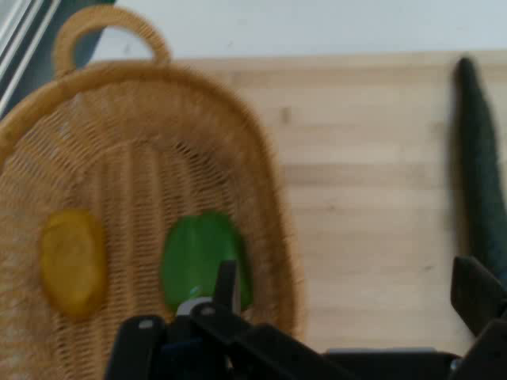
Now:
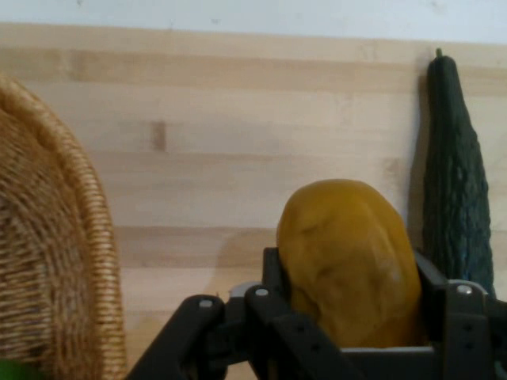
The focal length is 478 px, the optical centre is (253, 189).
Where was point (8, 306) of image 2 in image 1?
[209, 204]
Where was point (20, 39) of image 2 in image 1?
[202, 67]
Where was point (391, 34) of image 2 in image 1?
[432, 47]
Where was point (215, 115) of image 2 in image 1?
[317, 101]
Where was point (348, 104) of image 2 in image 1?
[403, 91]
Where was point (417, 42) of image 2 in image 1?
[449, 50]
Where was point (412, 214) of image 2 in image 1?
[448, 153]
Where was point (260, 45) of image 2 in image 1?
[344, 60]
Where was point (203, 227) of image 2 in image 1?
[313, 164]
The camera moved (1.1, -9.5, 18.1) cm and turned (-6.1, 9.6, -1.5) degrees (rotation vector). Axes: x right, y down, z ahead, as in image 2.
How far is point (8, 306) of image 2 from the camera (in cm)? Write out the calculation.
Match in image 1: (209, 204)
Lens distortion: small
Without the rotation = (209, 204) rotated by (6.1, -9.6, 1.5) degrees = (126, 150)
Shift in y = 150 − 306 = -156 px
Pixels from centre = 150 − 189 = -39 px
Depth = (focal length × move down − pixels from centre × move ahead) ÷ shift = (478 × (-9.5) − (-39) × 18.1) ÷ (-156) = (-4541 − (-705.9)) ÷ (-156) = -3835.1 ÷ (-156) = 24.6 cm
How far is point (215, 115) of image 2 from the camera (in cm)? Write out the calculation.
Match in image 1: (317, 101)
Lens distortion: small
Without the rotation = (317, 101) rotated by (6.1, -9.6, 1.5) degrees = (240, 49)
Shift in y = 49 − 115 = -66 px
Pixels from centre = 49 − 189 = -140 px
Depth = (focal length × move down − pixels from centre × move ahead) ÷ shift = (478 × (-9.5) − (-140) × 18.1) ÷ (-66) = (-4541 − (-2534)) ÷ (-66) = -2007 ÷ (-66) = 30.4 cm
